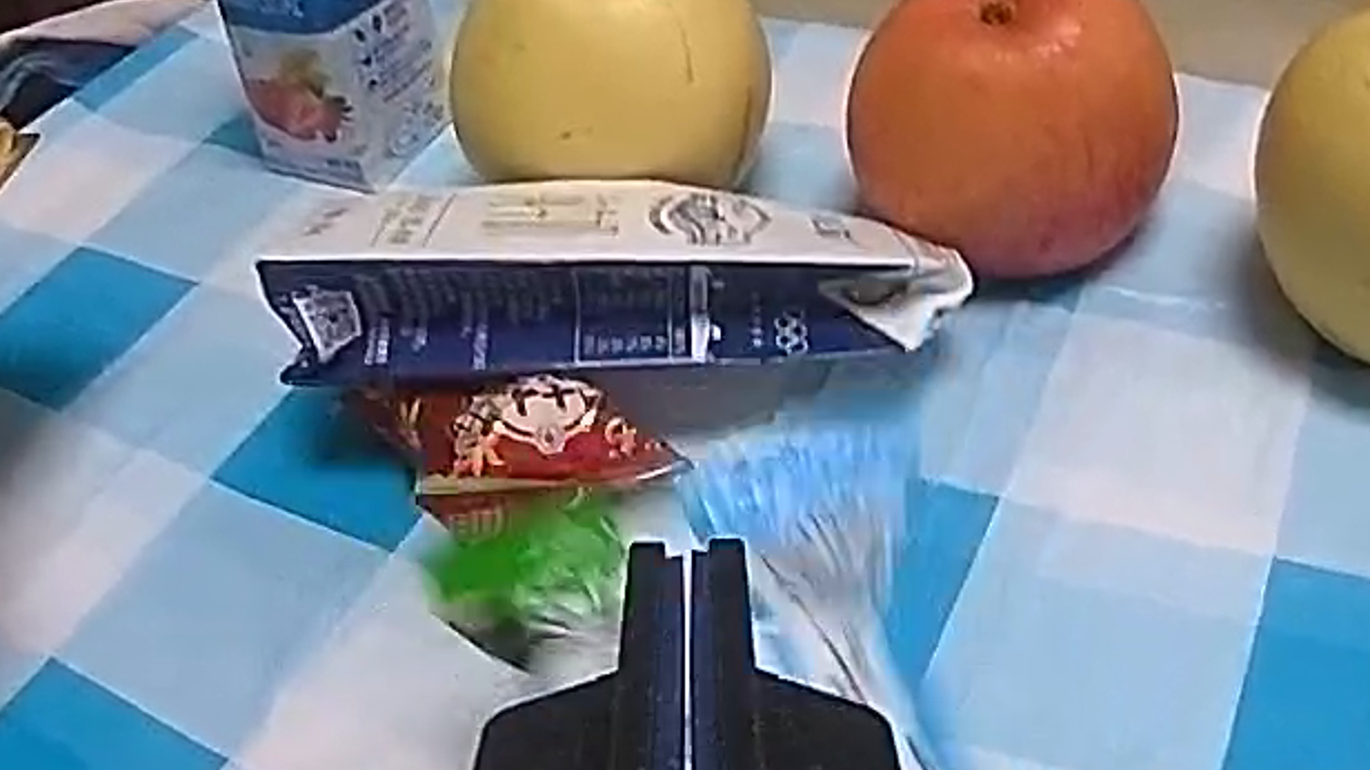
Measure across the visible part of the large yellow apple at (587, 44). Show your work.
Actual size ≈ 7.4 cm
Endpoints: (457, 41), (766, 50)
Size in the image = √((766 − 457)² + (50 − 41)²) = 309 px
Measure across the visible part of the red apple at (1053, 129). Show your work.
Actual size ≈ 7.2 cm
Endpoints: (874, 29), (1157, 188)
Size in the image = √((1157 − 874)² + (188 − 29)²) = 325 px
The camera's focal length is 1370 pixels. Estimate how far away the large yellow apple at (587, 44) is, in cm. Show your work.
Distance = focal length × actual size ÷ size in the image = 1370 × 7.4 ÷ 309 = 32.8 cm
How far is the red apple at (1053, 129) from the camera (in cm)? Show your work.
Distance = focal length × actual size ÷ size in the image = 1370 × 7.2 ÷ 325 = 30.4 cm
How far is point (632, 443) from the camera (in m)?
0.265
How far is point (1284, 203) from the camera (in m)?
0.263
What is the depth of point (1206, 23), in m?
1.231
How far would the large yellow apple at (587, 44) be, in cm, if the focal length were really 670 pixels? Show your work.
Distance = focal length × actual size ÷ size in the image = 670 × 7.4 ÷ 309 = 16.0 cm
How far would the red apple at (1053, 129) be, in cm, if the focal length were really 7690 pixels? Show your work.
Distance = focal length × actual size ÷ size in the image = 7690 × 7.2 ÷ 325 = 170.4 cm
